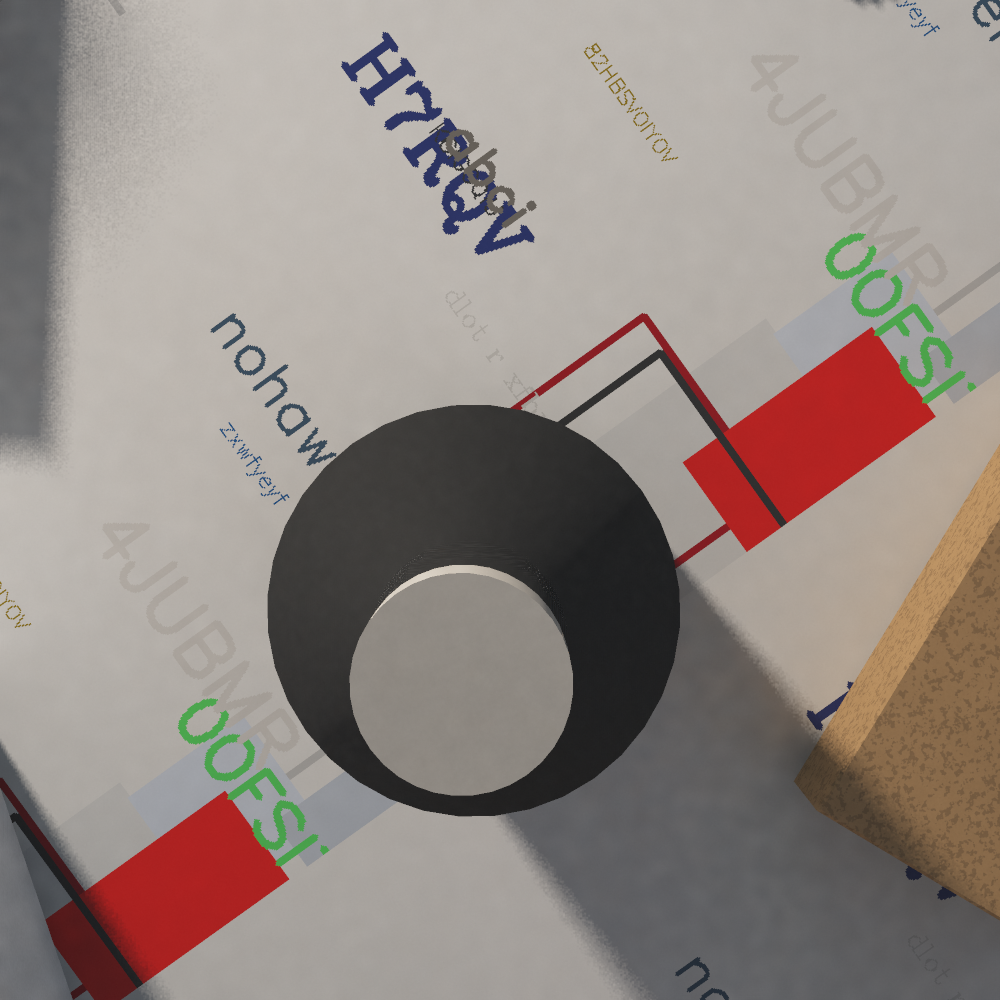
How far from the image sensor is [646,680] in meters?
0.413

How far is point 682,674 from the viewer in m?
0.611

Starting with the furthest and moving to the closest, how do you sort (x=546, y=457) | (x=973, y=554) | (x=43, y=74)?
(x=43, y=74) → (x=973, y=554) → (x=546, y=457)

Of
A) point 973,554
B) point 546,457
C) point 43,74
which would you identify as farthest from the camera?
point 43,74

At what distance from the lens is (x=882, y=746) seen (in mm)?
564

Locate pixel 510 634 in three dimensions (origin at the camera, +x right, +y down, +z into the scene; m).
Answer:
(0.001, 0.018, 0.309)

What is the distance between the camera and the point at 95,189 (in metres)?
0.607

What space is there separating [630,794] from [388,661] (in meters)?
0.312

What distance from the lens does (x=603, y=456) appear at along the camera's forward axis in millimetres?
421

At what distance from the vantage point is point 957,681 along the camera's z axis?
0.564m

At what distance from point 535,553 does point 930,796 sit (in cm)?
22.3

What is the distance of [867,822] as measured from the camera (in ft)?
1.854

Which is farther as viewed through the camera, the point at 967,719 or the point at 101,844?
the point at 101,844

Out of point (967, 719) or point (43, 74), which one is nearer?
point (967, 719)

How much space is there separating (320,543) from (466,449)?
0.100ft

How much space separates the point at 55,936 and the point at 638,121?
26.5 centimetres

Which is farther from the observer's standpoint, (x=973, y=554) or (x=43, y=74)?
(x=43, y=74)

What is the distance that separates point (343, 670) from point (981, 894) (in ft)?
0.782

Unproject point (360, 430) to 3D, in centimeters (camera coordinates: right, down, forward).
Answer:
(-3.7, -1.8, 60.9)

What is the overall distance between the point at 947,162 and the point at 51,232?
0.236 metres

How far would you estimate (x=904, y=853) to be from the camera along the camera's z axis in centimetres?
56.5

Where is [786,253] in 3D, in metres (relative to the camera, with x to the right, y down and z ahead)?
(0.075, -0.065, 0.607)

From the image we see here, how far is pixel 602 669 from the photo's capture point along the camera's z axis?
39.0 cm
